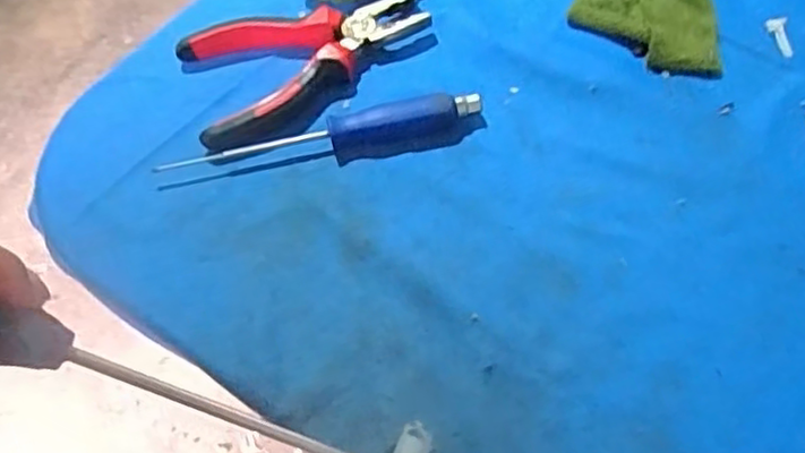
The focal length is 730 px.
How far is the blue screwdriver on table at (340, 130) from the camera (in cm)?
43.0
